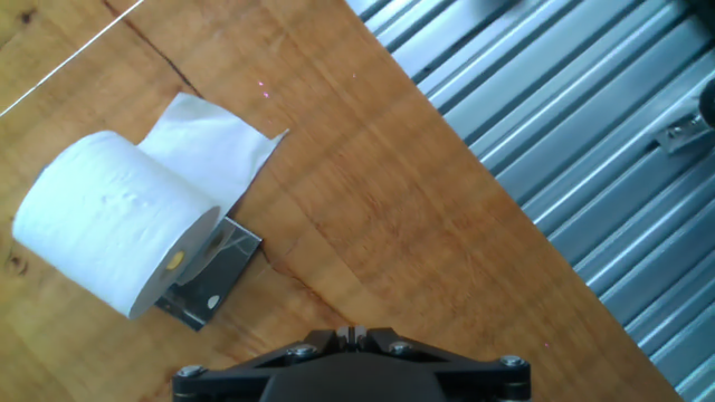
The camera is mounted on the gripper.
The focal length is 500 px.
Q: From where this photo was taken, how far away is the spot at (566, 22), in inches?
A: 19.8 inches
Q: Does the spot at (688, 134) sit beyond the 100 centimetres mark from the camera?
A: no
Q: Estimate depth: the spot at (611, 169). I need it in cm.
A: 50.1 centimetres
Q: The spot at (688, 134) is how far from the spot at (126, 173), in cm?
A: 50.7 centimetres
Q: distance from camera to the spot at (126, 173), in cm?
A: 38.0 centimetres
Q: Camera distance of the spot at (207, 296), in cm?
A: 47.4 centimetres
